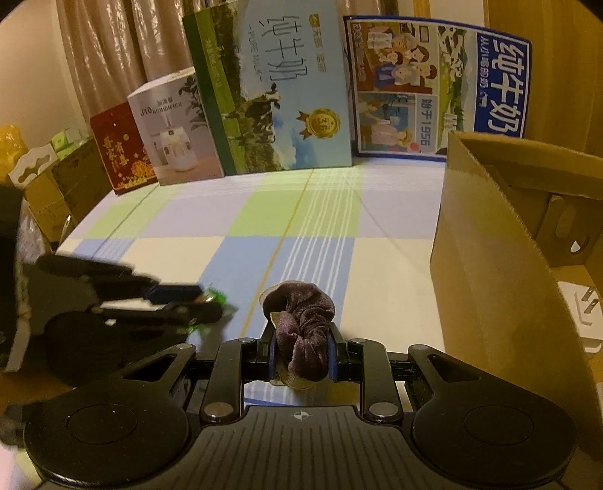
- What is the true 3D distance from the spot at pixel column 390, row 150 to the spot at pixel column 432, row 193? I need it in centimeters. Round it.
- 12 centimeters
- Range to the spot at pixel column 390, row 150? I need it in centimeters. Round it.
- 40 centimeters
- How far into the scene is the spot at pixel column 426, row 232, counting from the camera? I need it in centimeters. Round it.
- 28 centimeters
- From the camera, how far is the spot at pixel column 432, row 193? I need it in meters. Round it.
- 0.33 meters
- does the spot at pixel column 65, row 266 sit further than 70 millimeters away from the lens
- yes
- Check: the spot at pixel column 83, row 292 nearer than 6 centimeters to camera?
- no
